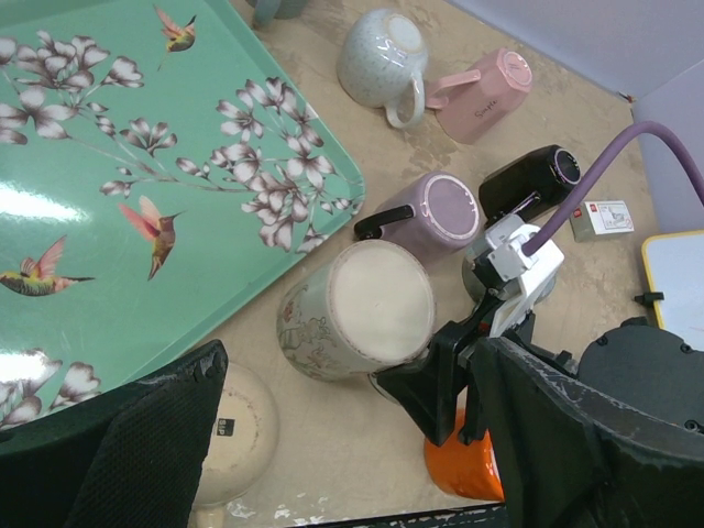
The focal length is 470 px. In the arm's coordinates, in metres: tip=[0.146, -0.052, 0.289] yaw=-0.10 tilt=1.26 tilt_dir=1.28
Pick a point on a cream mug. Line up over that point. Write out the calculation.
Cream mug: at (243, 437)
Spot straight below the gripper: (191, 411)
Gap right in the picture: about 0.020 m
Gap up in the picture: about -0.021 m
Picture right, in the arm's axes = (cos(yaw), sin(yaw)) = (cos(-0.10), sin(-0.10)) = (0.995, -0.100)
Picture up, in the arm's axes = (-sin(yaw), cos(yaw)) = (0.100, 0.995)
Move = gap right * picture right + gap up * picture up = 0.020 * (0.995, -0.100) + (-0.021) * (0.100, 0.995) = (0.018, -0.023) m
Goal = tip + move = (0.146, -0.052) + (0.018, -0.023) = (0.164, -0.075) m
Length of the move = sqrt(0.018^2 + (-0.023)^2) = 0.029 m
Lined up before the move (within 0.02 m)? 0.029 >= 0.02, so no
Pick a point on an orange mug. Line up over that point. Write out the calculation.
Orange mug: at (461, 464)
Spot straight below the gripper: (191, 411)
Gap right in the picture: about 0.233 m
Gap up in the picture: about -0.039 m
Picture right, in the arm's axes = (cos(yaw), sin(yaw)) = (cos(-0.10), sin(-0.10)) = (0.995, -0.100)
Picture up, in the arm's axes = (-sin(yaw), cos(yaw)) = (0.100, 0.995)
Move = gap right * picture right + gap up * picture up = 0.233 * (0.995, -0.100) + (-0.039) * (0.100, 0.995) = (0.228, -0.062) m
Goal = tip + move = (0.146, -0.052) + (0.228, -0.062) = (0.374, -0.114) m
Length of the move = sqrt(0.228^2 + (-0.062)^2) = 0.236 m
Lined up before the move (within 0.02 m)? 0.236 >= 0.02, so no
